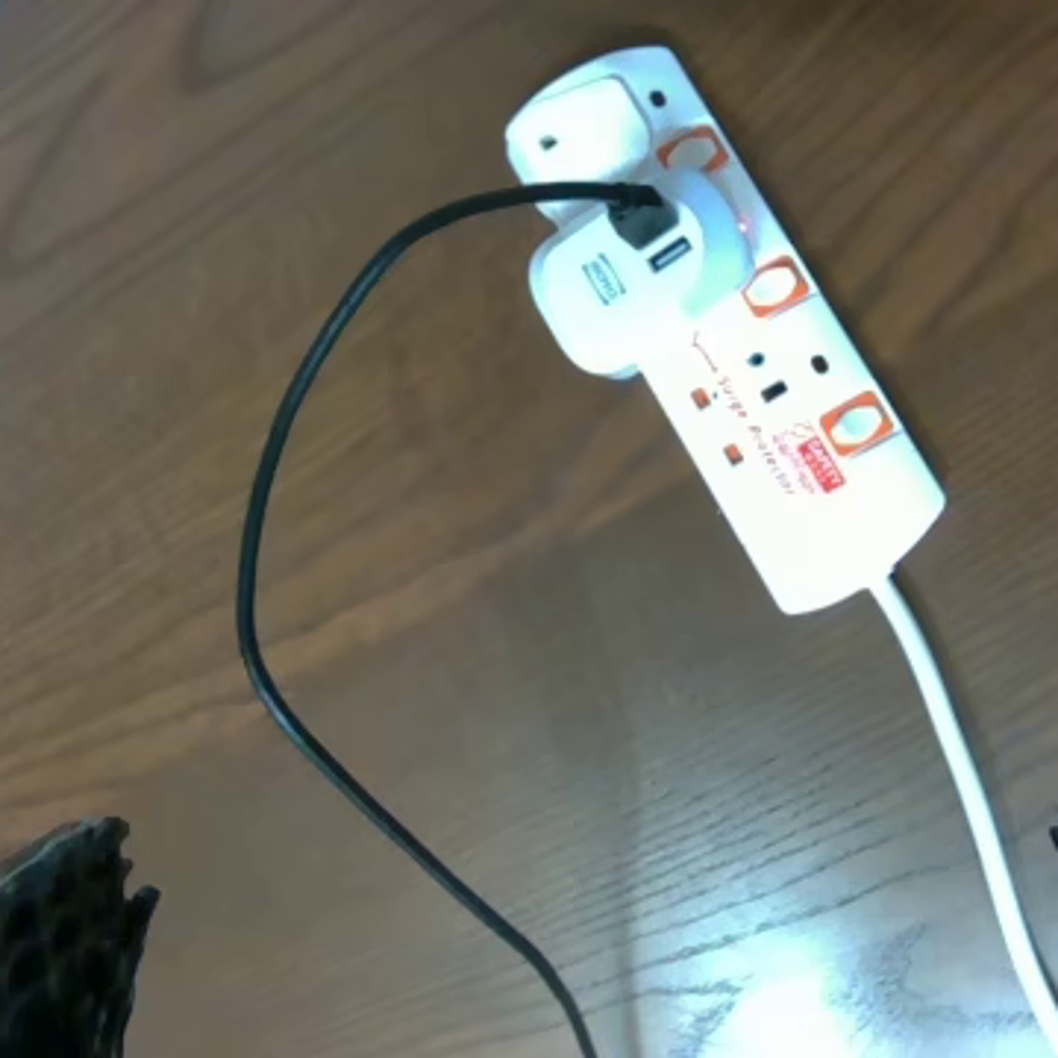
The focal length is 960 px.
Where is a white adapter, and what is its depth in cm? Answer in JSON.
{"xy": [695, 307], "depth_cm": 29.9}
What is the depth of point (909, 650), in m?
0.330
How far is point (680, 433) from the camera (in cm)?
35.5
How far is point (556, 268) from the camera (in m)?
0.308
